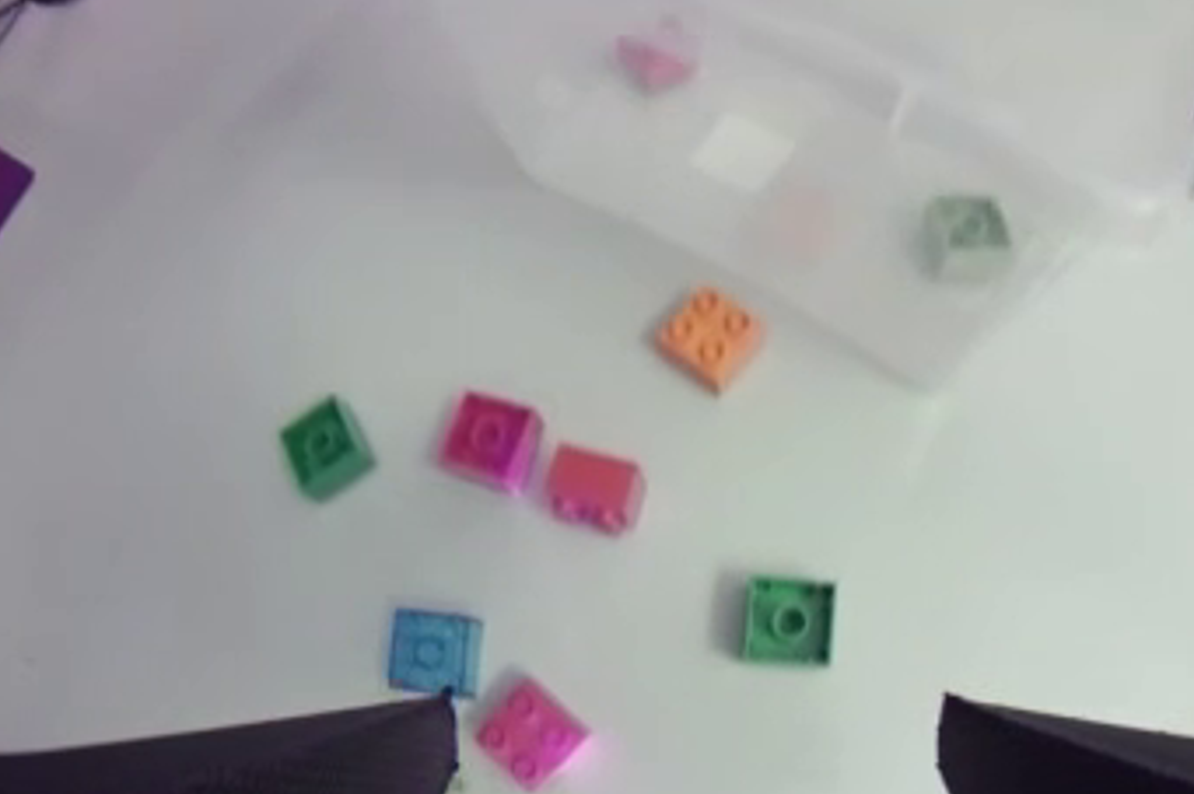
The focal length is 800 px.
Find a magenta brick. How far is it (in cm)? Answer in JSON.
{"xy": [533, 732], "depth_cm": 27.8}
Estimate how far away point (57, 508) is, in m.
0.327
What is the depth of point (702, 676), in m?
0.301
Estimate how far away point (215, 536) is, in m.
0.320
